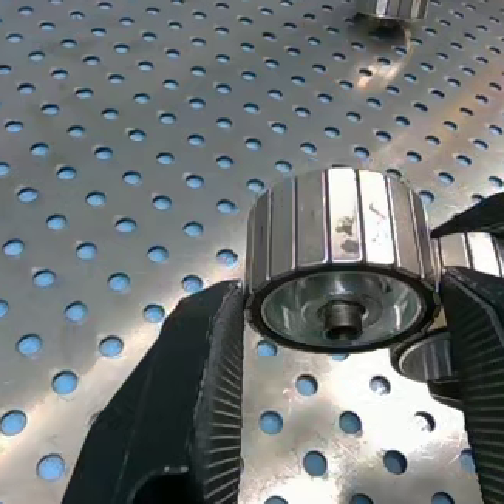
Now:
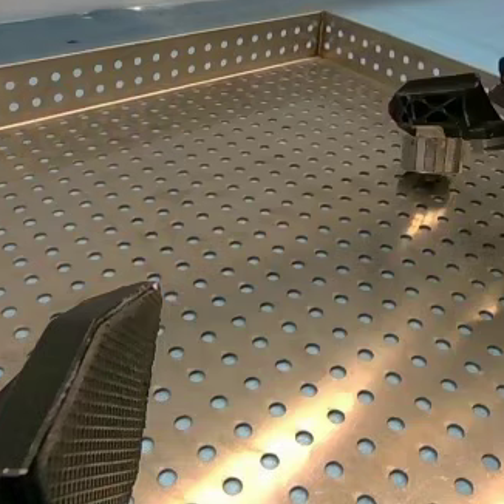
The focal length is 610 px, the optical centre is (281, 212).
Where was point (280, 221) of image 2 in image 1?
[221, 85]
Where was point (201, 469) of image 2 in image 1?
hidden
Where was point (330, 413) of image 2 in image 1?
hidden
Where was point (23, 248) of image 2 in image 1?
out of view
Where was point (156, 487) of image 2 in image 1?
hidden
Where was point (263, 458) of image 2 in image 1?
[264, 416]
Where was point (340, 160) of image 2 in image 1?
out of view
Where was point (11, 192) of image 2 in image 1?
out of view
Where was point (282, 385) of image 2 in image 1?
hidden
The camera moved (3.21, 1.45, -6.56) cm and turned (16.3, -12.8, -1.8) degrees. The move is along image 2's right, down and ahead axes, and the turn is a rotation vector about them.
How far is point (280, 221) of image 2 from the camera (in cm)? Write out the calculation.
Same point in image 1: (221, 85)
Lens distortion: small
Corrected for the turn = (221, 85) rotated by (-16.3, 12.8, 1.8) degrees = (360, 261)
Parallax in x = 360 - 280 = 80 px
Pixels from centre = 360 - 281 = 79 px
Depth = (focal length * move right - pixels from centre * move ahead) / parallax = (610 * 3.21 - 79 * (-6.56)) / 80 = (1958.1 - (-518.24)) / 80 = 2476.34 / 80 = 31.0 cm
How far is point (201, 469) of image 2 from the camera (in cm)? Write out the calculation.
Same point in image 1: hidden, so can't triangulate
Estimated depth: about 19.5 cm
